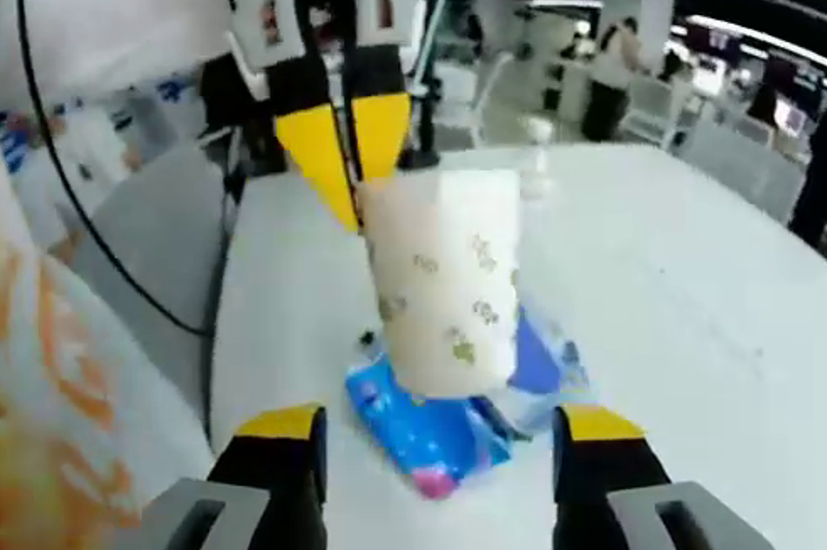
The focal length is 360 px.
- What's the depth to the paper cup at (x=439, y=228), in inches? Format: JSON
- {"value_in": 4.2}
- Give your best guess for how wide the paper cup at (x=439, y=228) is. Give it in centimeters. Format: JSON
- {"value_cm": 4.8}
